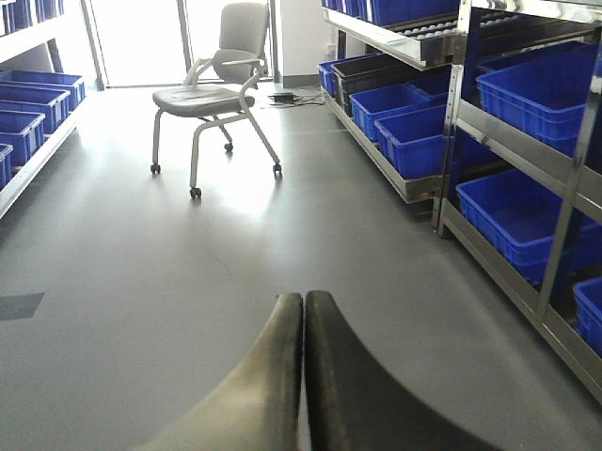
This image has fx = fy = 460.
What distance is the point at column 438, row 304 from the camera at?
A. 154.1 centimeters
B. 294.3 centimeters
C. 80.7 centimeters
A
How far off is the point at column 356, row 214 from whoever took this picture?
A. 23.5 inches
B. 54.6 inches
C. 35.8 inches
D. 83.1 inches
D
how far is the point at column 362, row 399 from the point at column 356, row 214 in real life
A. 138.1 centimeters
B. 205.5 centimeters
B
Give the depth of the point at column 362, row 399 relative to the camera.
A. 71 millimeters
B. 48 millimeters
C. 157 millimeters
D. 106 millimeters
A
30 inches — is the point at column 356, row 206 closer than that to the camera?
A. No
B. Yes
A
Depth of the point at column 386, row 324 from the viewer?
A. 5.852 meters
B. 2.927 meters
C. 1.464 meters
C
